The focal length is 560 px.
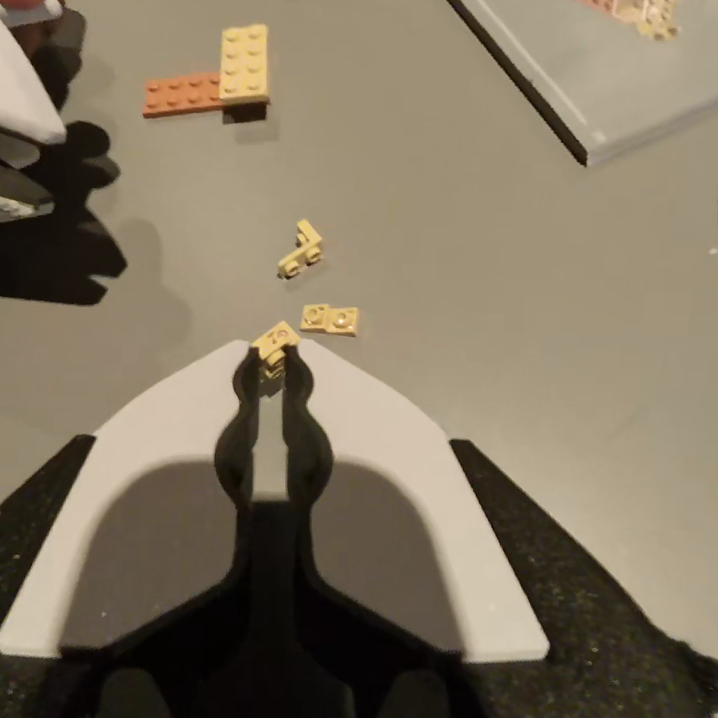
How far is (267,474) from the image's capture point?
155 millimetres

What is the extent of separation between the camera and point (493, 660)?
6.5 cm

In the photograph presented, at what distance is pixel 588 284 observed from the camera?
178 mm

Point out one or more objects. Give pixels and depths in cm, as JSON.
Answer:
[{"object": "grey table", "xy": [473, 370], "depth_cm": 16.8}, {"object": "instruction booklet", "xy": [617, 10], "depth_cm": 21.4}, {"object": "tan brick", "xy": [245, 65], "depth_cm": 19.6}, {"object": "small tan bracket", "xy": [302, 252], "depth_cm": 17.4}, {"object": "flat tan plate", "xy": [329, 320], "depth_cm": 17.1}]

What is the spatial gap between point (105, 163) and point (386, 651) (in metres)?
0.197

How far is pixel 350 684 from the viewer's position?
0.073m

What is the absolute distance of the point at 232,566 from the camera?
69mm

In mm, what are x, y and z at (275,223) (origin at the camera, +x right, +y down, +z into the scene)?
(-30, -45, 187)

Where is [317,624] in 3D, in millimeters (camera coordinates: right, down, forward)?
(-6, 35, 71)

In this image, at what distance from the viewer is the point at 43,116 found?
4.57 inches

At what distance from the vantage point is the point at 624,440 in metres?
0.160

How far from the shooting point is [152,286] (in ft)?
0.586
